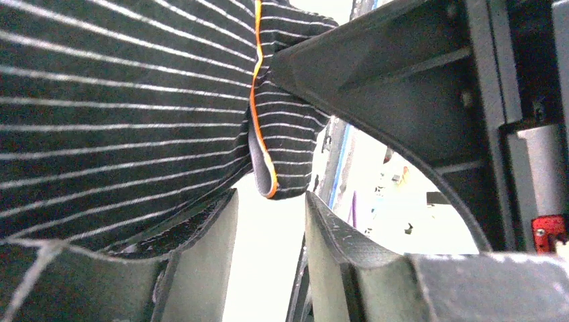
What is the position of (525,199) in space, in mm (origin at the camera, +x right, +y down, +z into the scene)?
(75, 11, 89)

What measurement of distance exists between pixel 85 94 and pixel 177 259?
0.047m

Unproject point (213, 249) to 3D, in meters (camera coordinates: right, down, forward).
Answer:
(-0.022, 0.028, 0.092)

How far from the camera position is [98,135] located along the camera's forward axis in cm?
7.6

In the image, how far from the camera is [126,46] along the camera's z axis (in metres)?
0.077

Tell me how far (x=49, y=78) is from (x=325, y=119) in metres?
0.119

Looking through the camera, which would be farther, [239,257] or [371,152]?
[371,152]

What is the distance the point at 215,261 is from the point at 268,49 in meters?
0.096

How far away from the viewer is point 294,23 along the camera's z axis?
13.9 cm

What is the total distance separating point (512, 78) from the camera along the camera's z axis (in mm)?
87

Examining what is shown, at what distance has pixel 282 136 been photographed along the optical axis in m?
0.138

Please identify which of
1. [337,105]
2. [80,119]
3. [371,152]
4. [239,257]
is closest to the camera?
[80,119]

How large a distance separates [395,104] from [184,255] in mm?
94

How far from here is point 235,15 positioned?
0.111 metres

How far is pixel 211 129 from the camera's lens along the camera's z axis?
11.5 cm

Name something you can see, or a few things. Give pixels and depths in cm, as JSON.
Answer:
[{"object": "underwear", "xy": [120, 114], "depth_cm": 8.1}]

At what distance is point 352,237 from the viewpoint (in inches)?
3.39

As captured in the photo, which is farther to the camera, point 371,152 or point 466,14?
point 371,152
